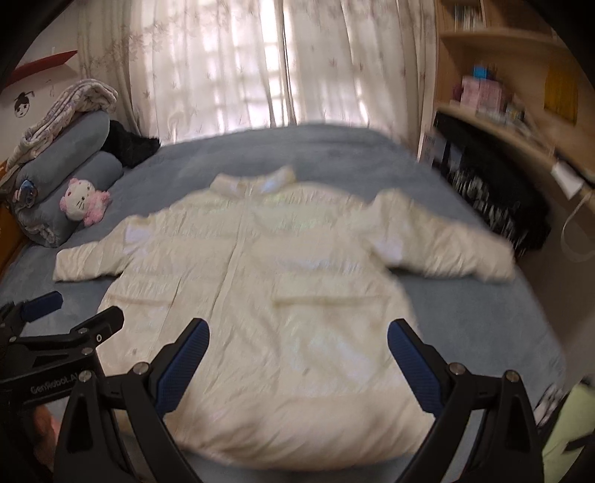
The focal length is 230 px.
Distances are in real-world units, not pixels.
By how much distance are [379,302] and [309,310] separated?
109 mm

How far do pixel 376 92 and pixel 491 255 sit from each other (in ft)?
3.718

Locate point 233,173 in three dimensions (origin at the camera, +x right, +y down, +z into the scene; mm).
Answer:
(-217, -280, 726)

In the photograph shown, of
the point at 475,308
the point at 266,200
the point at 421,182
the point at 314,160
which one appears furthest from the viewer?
the point at 314,160

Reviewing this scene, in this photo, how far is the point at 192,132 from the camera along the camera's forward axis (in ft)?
3.903

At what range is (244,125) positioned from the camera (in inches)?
48.35

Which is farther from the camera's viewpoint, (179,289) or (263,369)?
(179,289)

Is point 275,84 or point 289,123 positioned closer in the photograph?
point 275,84

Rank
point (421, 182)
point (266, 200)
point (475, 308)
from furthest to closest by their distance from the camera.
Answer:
point (421, 182) → point (266, 200) → point (475, 308)

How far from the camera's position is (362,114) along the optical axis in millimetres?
1171

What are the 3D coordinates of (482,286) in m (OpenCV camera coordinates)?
(0.388, 0.065, 0.357)

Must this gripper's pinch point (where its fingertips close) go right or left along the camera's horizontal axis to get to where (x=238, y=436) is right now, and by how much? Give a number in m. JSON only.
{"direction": "left", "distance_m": 0.063}

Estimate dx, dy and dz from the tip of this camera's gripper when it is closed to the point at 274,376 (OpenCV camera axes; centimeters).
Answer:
(-2.8, 11.1, 11.9)

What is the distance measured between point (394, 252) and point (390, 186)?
0.341 m

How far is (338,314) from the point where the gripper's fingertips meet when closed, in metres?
0.202

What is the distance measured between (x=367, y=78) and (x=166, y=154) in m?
1.205

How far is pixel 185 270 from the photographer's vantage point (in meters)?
0.386

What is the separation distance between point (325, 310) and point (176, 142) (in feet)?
4.757

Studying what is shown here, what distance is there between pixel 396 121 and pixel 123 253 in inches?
55.28

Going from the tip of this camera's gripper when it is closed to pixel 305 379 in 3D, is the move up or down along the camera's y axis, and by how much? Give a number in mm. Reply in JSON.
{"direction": "down", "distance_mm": 113}

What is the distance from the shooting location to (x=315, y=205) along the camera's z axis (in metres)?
0.525

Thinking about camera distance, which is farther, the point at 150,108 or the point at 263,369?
the point at 150,108

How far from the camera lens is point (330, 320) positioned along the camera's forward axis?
0.309m

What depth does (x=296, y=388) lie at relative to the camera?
0.236 m

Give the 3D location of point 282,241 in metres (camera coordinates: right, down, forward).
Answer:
(-0.028, -0.026, 0.443)

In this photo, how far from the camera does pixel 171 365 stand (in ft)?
0.231

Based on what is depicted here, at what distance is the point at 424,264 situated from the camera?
38.5 centimetres
